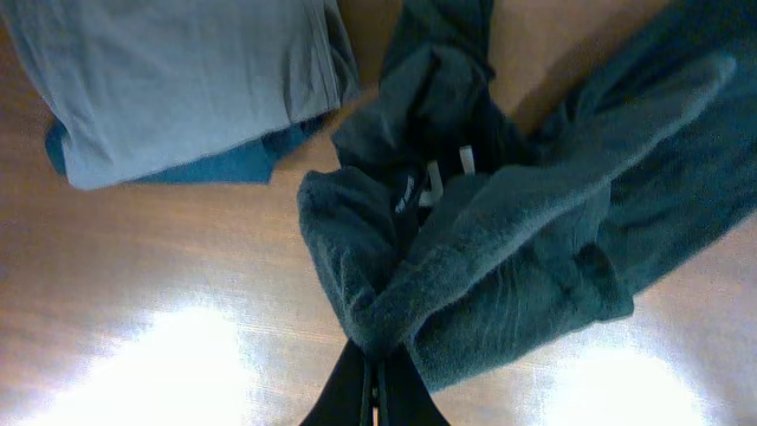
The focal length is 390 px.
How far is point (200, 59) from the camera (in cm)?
29.6
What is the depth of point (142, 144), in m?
0.318
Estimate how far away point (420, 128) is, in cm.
32.1
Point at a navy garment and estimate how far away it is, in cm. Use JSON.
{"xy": [243, 165], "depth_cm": 34.3}
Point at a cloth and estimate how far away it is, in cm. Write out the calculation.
Pixel: (172, 78)
Endpoints: (41, 94), (354, 94)
Size in pixels = 354 − 41 = 313 px
Actual size ≈ 26.4 cm
Distance = focal length × actual size ÷ size in pixels = 390 × 26.4 ÷ 313 = 32.9 cm
